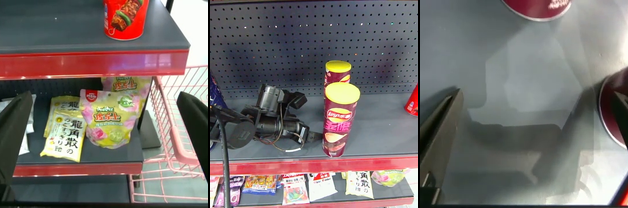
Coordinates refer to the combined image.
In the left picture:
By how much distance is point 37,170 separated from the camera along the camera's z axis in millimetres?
598

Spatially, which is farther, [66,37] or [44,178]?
[44,178]

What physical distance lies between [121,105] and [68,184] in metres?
0.593

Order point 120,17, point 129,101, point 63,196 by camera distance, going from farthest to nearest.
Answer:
point 63,196 > point 129,101 > point 120,17

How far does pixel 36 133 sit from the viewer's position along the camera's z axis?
0.665 meters

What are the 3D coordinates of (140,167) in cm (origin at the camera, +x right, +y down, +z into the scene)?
(11.4, 20.1, 61.1)

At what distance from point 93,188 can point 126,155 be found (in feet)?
1.332

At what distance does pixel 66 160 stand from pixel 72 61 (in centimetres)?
39.7

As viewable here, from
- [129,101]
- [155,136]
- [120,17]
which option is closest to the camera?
[120,17]

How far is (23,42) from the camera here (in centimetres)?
30.4

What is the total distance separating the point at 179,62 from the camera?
312 millimetres

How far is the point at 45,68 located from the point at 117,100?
28.4 cm

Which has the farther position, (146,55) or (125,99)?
(125,99)

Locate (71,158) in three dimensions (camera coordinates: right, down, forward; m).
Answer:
(-0.105, 0.174, 0.598)

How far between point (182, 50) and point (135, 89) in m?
0.356

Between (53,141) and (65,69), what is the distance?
0.385 m

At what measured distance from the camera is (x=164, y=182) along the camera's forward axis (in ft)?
3.498

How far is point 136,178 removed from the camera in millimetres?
1001

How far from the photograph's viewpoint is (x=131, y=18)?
28.5 centimetres

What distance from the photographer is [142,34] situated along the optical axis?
0.322 m

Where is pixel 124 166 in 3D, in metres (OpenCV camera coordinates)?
(0.061, 0.198, 0.606)

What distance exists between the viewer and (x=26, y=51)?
0.945 ft

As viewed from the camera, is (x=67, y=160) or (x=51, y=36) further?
(x=67, y=160)
